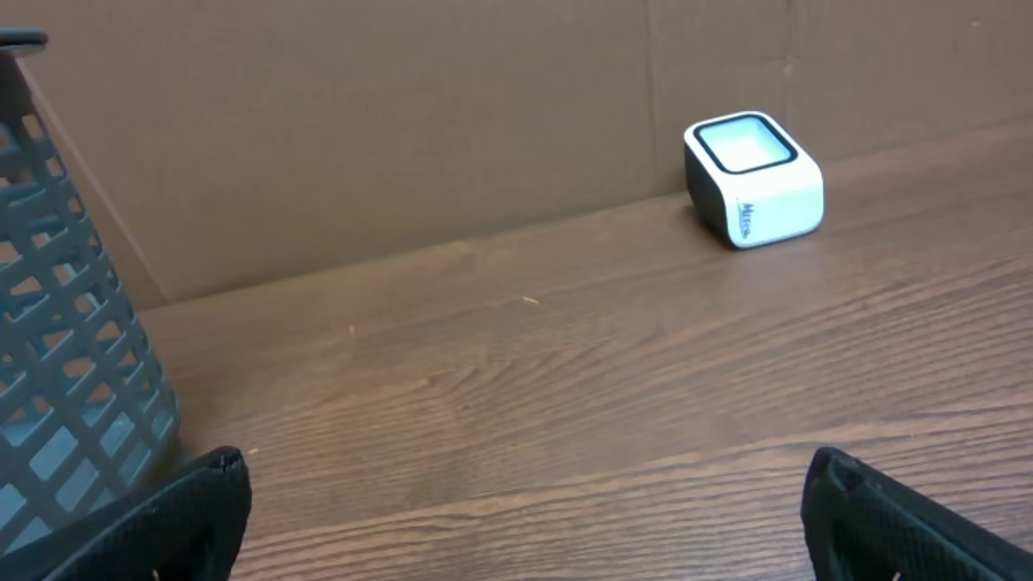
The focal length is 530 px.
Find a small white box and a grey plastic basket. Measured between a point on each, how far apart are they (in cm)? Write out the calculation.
Small white box: pixel (751, 171), depth ≈ 46.1 cm
Grey plastic basket: pixel (87, 401), depth ≈ 30.5 cm
Gap across the image ≈ 49.0 cm
Depth gap = 46.1 − 30.5 = 15.6 cm
Straight-line distance = √(gap across the image² + depth gap²) = √(49.0² + 15.6²) = 51.4 cm
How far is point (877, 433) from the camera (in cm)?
28.3
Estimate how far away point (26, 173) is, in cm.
28.6
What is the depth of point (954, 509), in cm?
24.0
